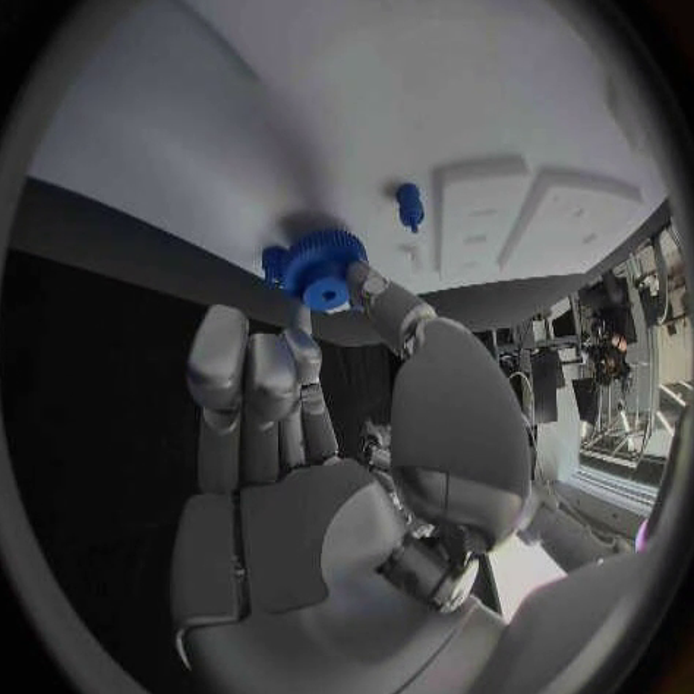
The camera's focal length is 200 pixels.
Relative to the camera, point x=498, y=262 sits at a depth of 15.7 centimeters.
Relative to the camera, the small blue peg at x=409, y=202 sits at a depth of 9.2 centimeters.
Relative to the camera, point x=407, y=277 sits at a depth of 20.4 centimeters.
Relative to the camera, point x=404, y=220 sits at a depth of 9.8 centimeters.
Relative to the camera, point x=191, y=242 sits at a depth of 11.3 centimeters.
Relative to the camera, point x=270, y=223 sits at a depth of 11.4 centimeters.
